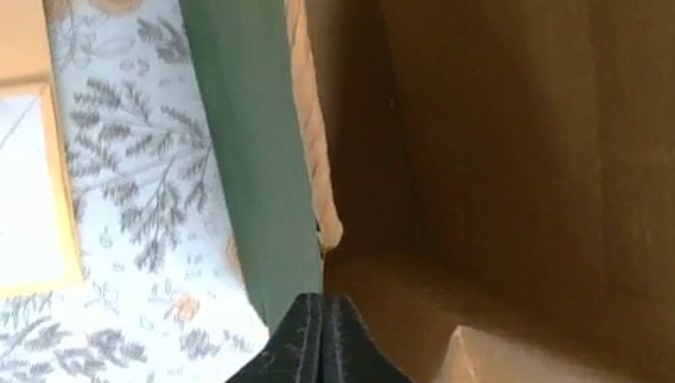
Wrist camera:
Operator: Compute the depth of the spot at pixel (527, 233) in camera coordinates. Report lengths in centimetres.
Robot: 23 centimetres
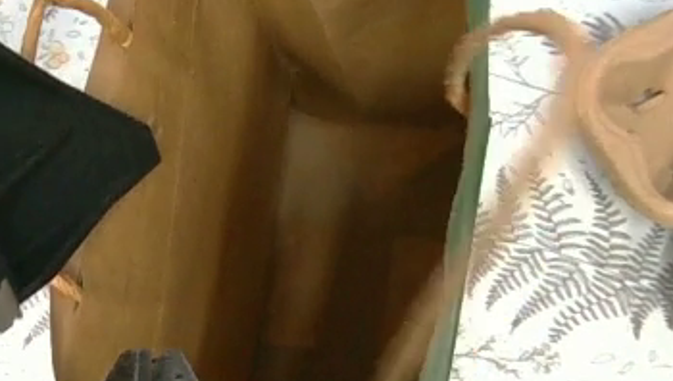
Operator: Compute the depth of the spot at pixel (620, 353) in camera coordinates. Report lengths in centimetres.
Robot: 50 centimetres
